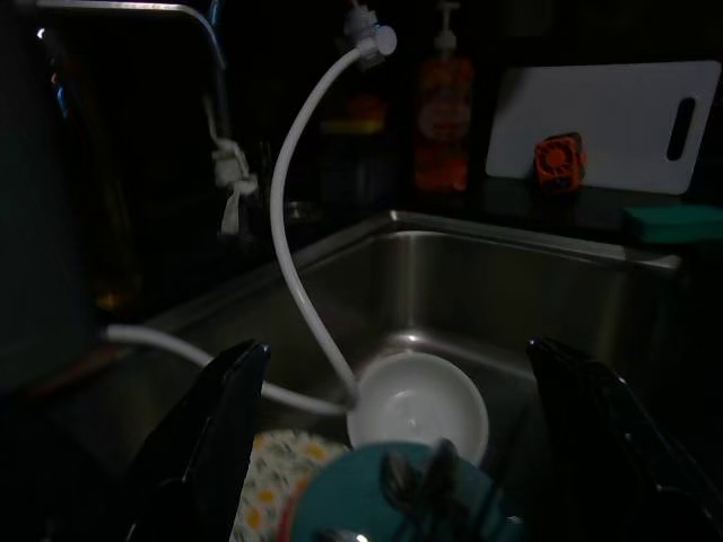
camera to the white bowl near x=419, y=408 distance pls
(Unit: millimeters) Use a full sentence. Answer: The range from the camera to the white bowl near x=419, y=408 is 567 mm.
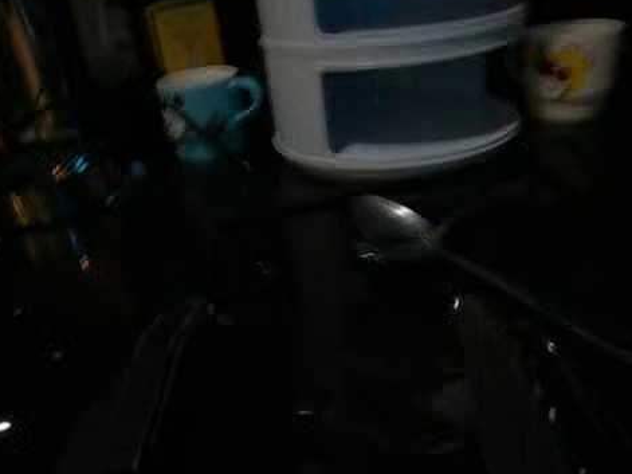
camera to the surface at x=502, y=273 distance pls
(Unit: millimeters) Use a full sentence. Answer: The range from the camera to the surface at x=502, y=273 is 306 mm.
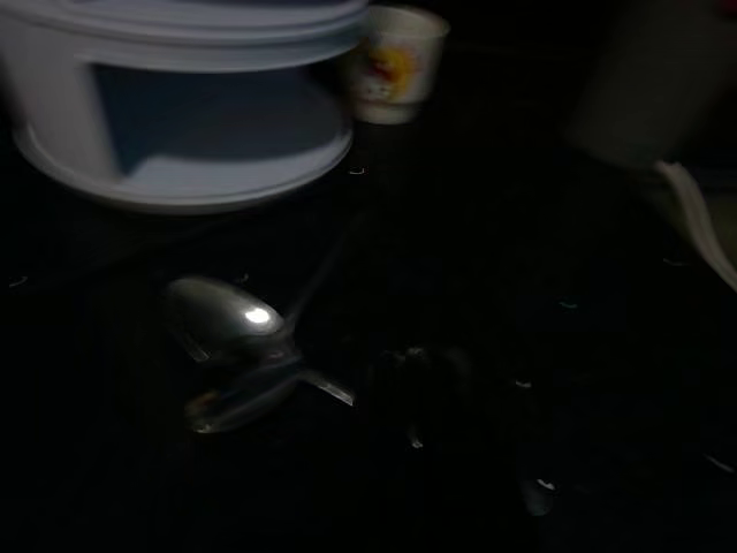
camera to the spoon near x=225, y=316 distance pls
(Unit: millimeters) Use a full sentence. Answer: The range from the camera to the spoon near x=225, y=316 is 220 mm.
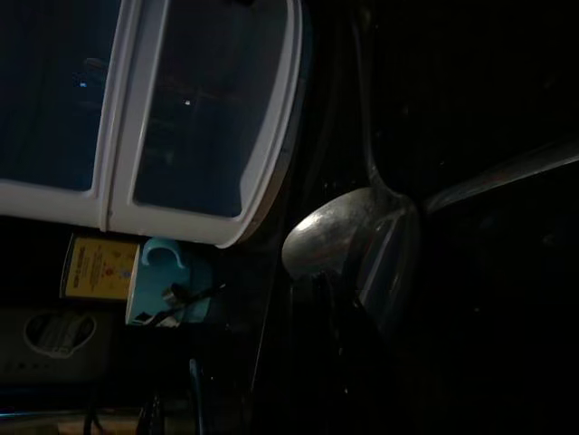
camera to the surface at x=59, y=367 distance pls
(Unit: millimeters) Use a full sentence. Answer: The range from the camera to the surface at x=59, y=367 is 420 mm.
